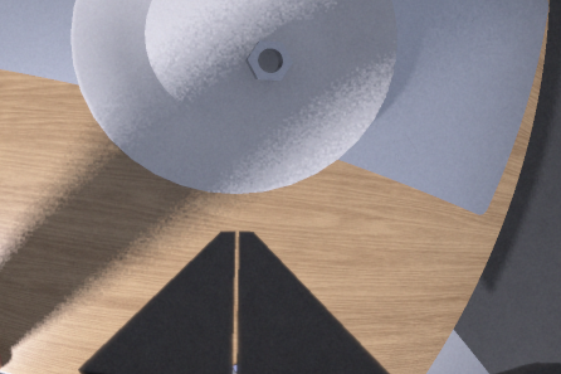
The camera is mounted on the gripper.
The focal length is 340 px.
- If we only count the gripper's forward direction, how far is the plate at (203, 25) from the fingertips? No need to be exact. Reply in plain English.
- Along where the gripper points, the separation between its tips and the plate is 14 cm.
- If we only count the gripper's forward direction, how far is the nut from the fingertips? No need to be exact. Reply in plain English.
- Along where the gripper points, the separation between its tips and the nut is 13 cm.
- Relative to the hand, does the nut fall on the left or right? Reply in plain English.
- To grasp the nut, the jaws have to slide right.
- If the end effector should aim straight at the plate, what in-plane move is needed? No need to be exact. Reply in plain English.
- The lateral and vertical move bringing the gripper in line with the plate is 2 cm left and 8 cm up.
